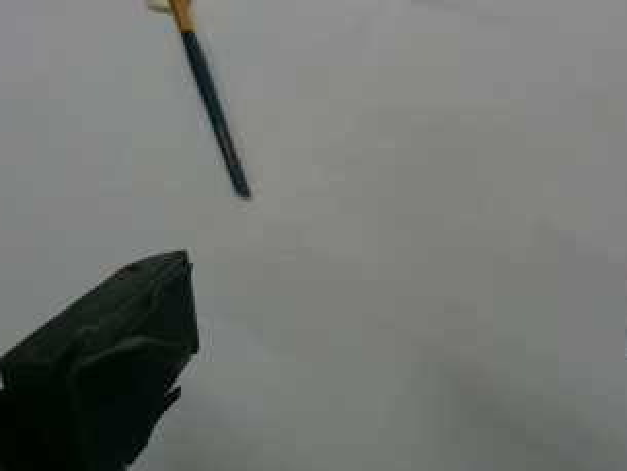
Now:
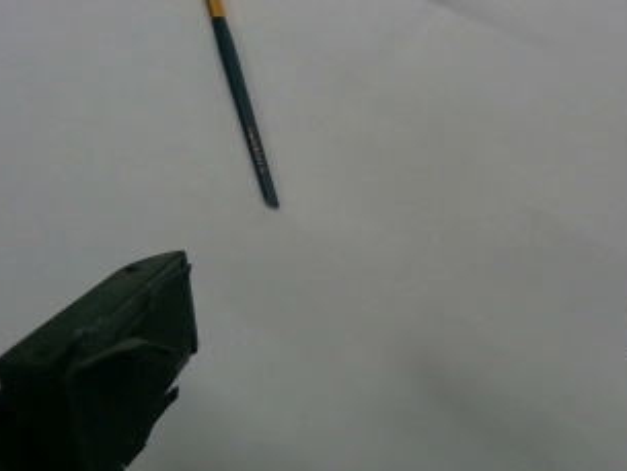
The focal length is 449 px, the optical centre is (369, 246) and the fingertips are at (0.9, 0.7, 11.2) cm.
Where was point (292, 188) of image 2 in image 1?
[264, 180]
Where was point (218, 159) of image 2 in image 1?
[193, 159]
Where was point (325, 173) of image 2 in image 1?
[295, 164]
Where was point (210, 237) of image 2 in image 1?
[190, 234]
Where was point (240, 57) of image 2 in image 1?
[209, 65]
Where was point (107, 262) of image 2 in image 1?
[93, 265]
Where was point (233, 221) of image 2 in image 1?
[209, 216]
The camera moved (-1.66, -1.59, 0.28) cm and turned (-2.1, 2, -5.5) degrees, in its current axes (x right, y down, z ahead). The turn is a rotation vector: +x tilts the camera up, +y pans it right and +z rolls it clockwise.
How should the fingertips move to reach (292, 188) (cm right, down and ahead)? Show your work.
Match in image 1: (264, 180)
Lens distortion: small
Corrected for the turn = (264, 180) rotated by (2.1, -2, 5.5) degrees = (254, 152)
Shift in x = 254 - 292 = -38 px
Pixels from centre = 254 - 369 = -115 px
Depth = (focal length * move right - pixels from centre * move ahead) / shift = (449 * (-1.66) - (-115) * 0.28) / (-38) = (-745.34 - (-32.2)) / (-38) = -713.14 / (-38) = 18.8 cm
Right of the camera = (x - centre x) * depth / focal length = (292 - 369) * 18.8 / 449 = -3.2 cm
Down from the camera = (y - centre y) * depth / focal length = (188 - 246) * 18.8 / 449 = -2.4 cm
From the fingertips = (right, down, depth) - fingertips = (-3.2, -2.4, 18.8) - (0.9, 0.7, 11.2) = (-4.1, -3.1, 7.6) cm
Is that point where the fingertips would close? no
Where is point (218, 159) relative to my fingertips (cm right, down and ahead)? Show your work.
Match in image 1: (193, 159)
Lens distortion: small
Corrected for the turn = (193, 159) rotated by (2.1, -2, 5.5) degrees = (183, 123)
Shift in y = 123 - 159 = -36 px
Pixels from centre = 123 - 246 = -123 px
Depth = (focal length * move down - pixels from centre * move ahead) / shift = (449 * (-1.59) - (-123) * 0.28) / (-36) = (-713.91 - (-34.44)) / (-36) = -679.47 / (-36) = 18.9 cm
Right of the camera = (x - centre x) * depth / focal length = (218 - 369) * 18.9 / 449 = -6.4 cm
Down from the camera = (y - centre y) * depth / focal length = (159 - 246) * 18.9 / 449 = -3.7 cm
From the fingertips = (right, down, depth) - fingertips = (-6.4, -3.7, 18.9) - (0.9, 0.7, 11.2) = (-7.3, -4.4, 7.7) cm
Is that point where the fingertips would close? no
